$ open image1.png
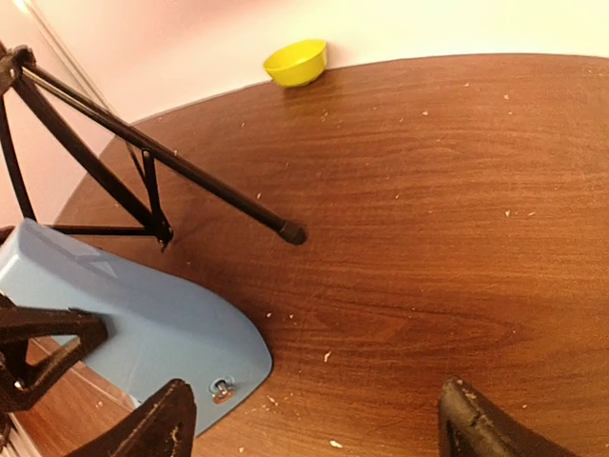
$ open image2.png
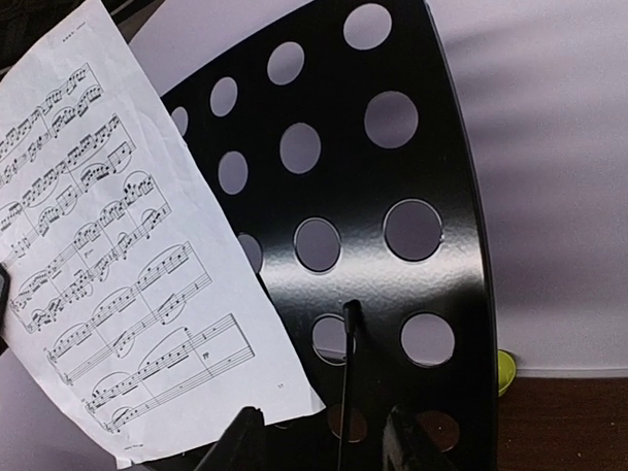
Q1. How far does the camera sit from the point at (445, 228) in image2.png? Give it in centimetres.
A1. 11.9 cm

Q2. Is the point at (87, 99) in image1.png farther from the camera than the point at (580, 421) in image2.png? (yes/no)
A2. No

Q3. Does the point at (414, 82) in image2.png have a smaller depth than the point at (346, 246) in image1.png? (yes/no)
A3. Yes

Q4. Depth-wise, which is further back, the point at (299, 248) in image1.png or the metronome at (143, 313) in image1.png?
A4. The point at (299, 248) in image1.png

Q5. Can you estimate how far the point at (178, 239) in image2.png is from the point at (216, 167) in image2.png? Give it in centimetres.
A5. 4.4 cm

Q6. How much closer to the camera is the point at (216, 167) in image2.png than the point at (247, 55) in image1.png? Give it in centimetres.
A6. 37.7 cm

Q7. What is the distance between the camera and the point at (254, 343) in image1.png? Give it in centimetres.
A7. 23.6 cm

